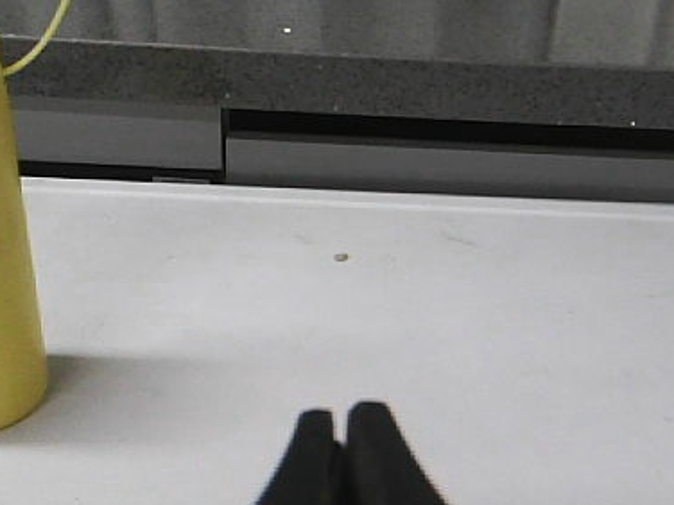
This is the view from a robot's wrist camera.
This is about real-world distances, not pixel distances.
the point at (31, 190) / the point at (33, 348) distance:
22.9 cm
the point at (545, 366) range from camera:
42.9 cm
front-most of the point at (520, 144), the point at (33, 348):
the point at (33, 348)
nearest to cam (the point at (31, 190)|the point at (561, 400)):
the point at (561, 400)
measured depth of the point at (456, 403):
40.1 cm
distance from camera to the point at (504, 394):
40.9 cm
